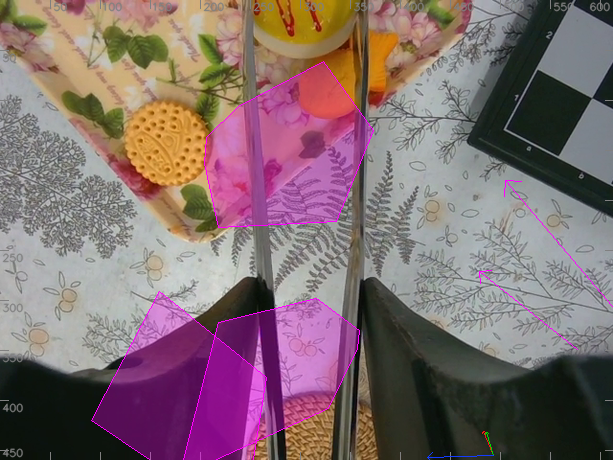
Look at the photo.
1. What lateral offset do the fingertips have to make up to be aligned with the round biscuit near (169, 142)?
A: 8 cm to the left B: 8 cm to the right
A: 8 cm to the left
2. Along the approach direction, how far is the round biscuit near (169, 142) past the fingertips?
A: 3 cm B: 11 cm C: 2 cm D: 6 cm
B: 11 cm
